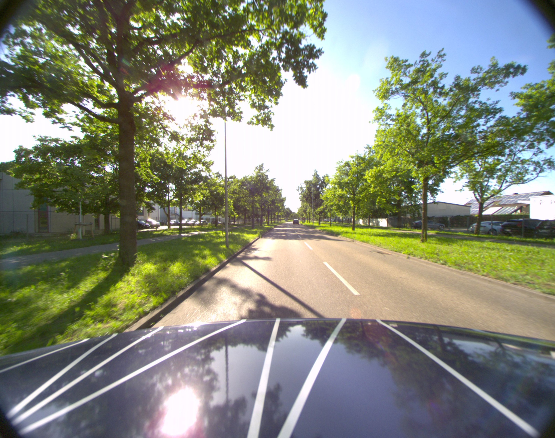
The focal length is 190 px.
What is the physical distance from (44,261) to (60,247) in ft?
10.8

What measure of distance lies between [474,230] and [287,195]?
1575 inches

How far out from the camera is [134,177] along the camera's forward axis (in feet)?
57.3

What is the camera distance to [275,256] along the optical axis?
8.94m

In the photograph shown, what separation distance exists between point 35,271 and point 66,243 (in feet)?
26.4

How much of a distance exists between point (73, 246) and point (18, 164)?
12765 mm

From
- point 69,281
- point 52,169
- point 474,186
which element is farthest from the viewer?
point 52,169

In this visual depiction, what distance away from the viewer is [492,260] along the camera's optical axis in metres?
7.02

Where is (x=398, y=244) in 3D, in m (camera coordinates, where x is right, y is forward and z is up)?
(6.65, 10.82, -1.32)

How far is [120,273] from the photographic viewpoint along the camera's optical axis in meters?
5.32

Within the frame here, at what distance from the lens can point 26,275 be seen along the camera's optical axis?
17.2 feet

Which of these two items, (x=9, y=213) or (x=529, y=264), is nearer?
(x=529, y=264)

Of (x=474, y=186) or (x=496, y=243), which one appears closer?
(x=474, y=186)

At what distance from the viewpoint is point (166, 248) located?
1023 cm

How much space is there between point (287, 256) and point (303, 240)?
611cm

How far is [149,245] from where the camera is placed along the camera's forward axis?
1091cm

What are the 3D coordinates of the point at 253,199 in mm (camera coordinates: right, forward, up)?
(-3316, 25695, 2870)

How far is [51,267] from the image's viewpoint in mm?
6103

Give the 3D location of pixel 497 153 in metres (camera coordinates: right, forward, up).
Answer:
(10.68, 9.49, 3.29)

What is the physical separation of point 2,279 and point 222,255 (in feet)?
18.4

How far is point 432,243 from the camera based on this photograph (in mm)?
11441

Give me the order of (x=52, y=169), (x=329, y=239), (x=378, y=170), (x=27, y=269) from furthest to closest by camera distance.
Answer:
(x=52, y=169), (x=329, y=239), (x=378, y=170), (x=27, y=269)

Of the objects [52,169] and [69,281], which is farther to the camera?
[52,169]
